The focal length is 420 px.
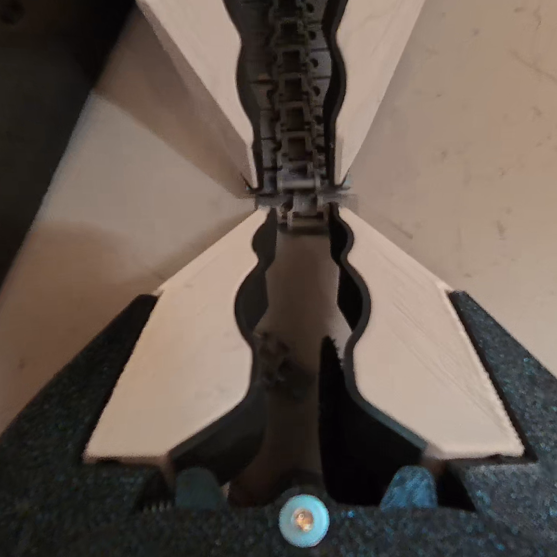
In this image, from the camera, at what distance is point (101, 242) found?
6.51 inches

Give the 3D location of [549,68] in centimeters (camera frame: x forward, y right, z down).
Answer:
(15.2, 10.7, -8.3)

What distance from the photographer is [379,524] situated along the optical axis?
2.06 inches

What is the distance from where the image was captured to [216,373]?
0.078m

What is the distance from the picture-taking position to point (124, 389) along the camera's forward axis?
0.251 feet

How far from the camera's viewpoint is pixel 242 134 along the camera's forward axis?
0.124 m

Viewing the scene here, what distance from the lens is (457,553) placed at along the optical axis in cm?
4.9

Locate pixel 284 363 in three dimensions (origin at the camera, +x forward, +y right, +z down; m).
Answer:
(0.153, 0.003, 0.029)

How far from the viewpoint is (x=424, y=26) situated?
16.0 centimetres

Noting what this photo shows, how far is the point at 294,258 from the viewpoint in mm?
157

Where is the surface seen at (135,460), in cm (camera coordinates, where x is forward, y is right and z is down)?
(6.6, -2.1, 2.7)

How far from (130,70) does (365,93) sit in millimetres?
107

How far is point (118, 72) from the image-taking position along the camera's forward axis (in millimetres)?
172

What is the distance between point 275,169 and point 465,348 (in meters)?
0.101
